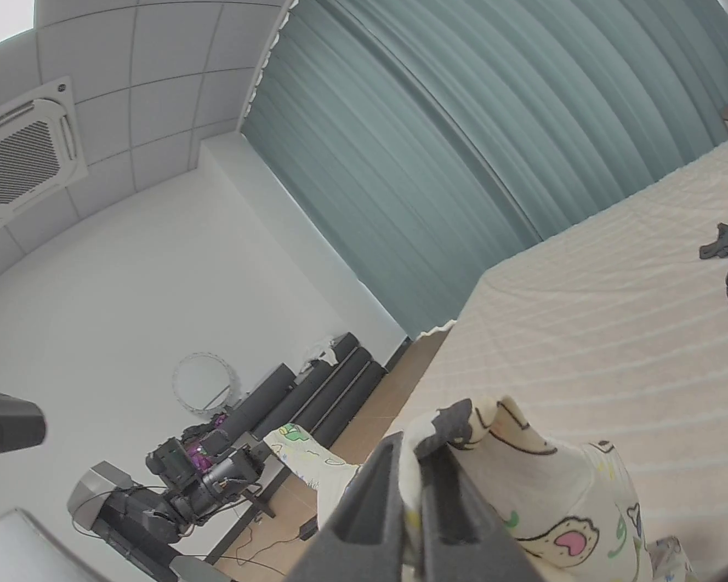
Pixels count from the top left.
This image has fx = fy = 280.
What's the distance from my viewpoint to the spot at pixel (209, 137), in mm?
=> 2542 mm
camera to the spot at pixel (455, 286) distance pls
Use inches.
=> 86.5 in
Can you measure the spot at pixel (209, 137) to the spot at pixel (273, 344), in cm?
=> 217.4 cm
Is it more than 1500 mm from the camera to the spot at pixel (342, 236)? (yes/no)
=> Yes
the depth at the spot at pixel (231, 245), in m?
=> 2.682 m
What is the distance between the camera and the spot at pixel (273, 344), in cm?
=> 255.7 cm
